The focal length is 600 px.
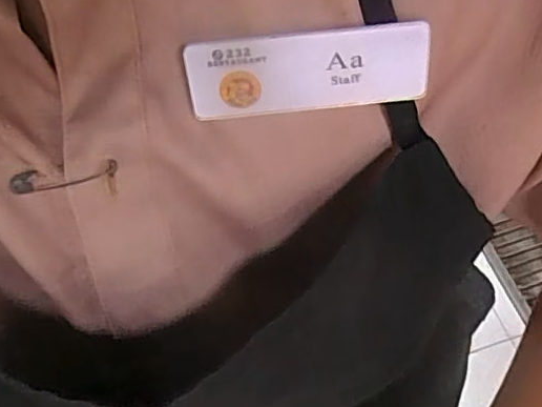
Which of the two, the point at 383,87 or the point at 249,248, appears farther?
the point at 249,248

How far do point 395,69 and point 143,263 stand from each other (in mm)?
109

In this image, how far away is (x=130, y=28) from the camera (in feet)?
0.63

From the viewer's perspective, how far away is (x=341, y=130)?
0.21 metres

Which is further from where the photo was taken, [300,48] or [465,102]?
[465,102]

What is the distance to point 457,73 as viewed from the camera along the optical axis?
20.6cm

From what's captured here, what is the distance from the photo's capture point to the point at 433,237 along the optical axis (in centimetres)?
24.2

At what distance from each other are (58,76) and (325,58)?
3.35 inches

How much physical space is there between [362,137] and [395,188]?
24 mm

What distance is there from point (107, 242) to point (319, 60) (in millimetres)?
95

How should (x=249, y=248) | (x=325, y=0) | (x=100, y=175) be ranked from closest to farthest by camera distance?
1. (x=325, y=0)
2. (x=100, y=175)
3. (x=249, y=248)

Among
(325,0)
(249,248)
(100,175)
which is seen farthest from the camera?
(249,248)

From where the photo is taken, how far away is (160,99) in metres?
0.20

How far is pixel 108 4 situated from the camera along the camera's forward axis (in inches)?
7.44

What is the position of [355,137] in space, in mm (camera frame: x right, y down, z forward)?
(29, -23, 208)

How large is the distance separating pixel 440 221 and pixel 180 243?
100mm

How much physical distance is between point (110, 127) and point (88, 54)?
24 millimetres

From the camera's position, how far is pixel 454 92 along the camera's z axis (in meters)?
0.21

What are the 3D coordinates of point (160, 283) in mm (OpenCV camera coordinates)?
(-40, 29, 219)

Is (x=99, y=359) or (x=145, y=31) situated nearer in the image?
(x=145, y=31)

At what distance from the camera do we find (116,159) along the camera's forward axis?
0.660 feet

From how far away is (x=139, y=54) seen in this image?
0.20m

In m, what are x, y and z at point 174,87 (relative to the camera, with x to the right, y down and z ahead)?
(-0.032, -0.038, 0.200)
